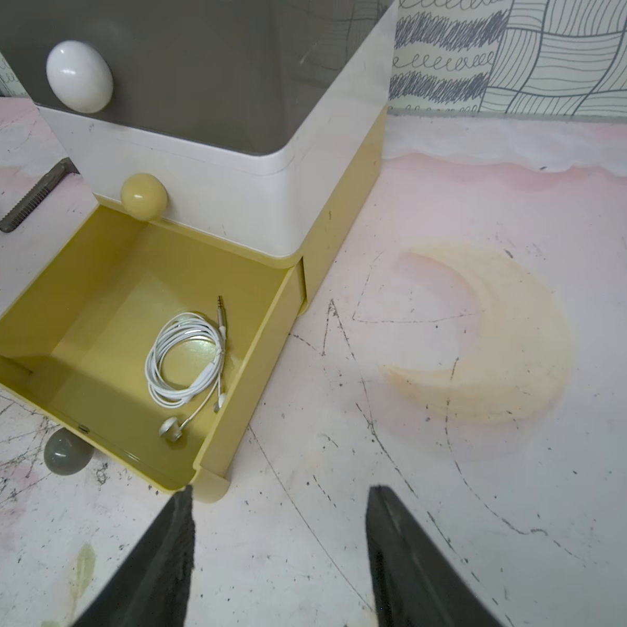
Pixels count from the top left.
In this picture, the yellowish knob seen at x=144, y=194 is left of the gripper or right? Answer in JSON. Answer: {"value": "left"}
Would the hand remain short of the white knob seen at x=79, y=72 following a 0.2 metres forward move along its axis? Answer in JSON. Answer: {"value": false}
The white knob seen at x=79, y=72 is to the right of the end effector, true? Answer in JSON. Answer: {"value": false}
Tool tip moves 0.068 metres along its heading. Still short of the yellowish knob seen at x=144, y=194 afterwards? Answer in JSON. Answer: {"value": true}
